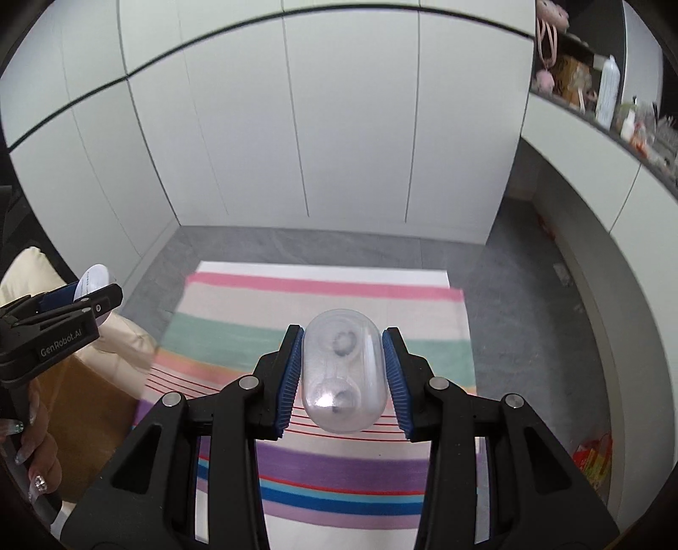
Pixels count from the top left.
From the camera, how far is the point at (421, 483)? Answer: Approx. 24.7cm.
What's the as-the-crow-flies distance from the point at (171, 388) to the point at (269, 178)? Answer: Approx. 99.4cm.
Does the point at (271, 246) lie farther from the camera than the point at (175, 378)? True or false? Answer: True.
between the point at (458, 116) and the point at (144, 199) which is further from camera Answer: The point at (144, 199).
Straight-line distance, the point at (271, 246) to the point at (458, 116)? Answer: Approx. 101.4cm.
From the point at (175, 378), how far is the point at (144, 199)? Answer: Approx. 123.1cm.
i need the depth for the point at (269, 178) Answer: Approx. 112.1cm.
